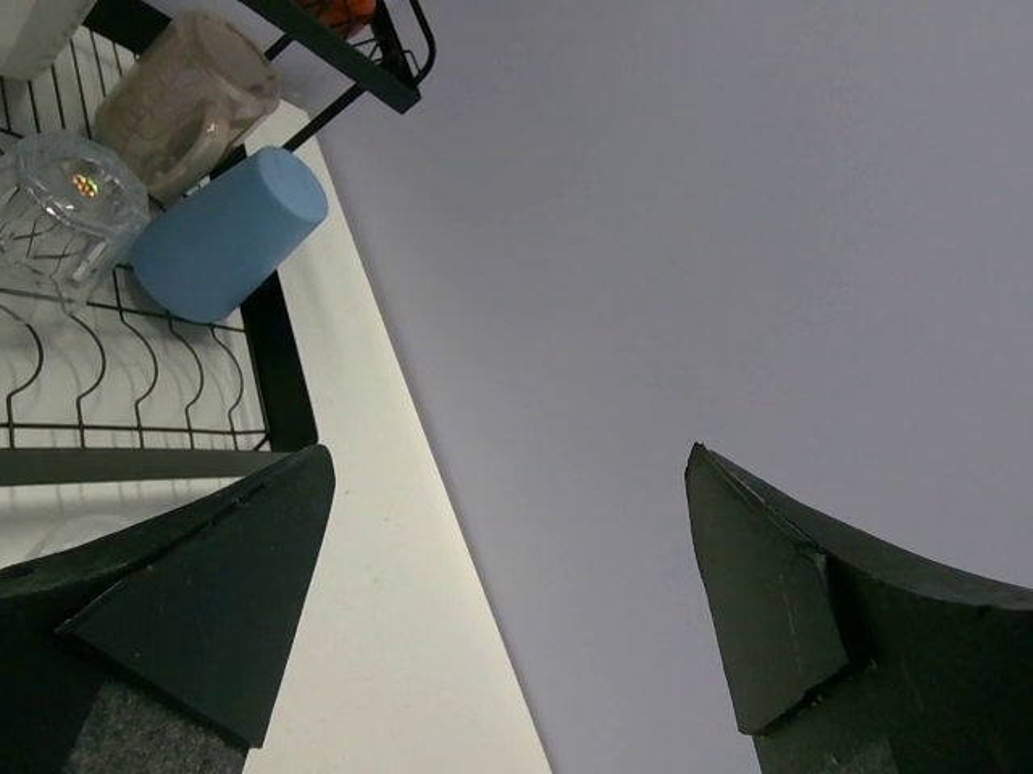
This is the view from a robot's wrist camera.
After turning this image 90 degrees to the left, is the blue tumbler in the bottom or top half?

bottom

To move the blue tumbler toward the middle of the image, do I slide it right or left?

right

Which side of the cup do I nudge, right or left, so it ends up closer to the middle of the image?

left

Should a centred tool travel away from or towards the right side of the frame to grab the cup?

away from

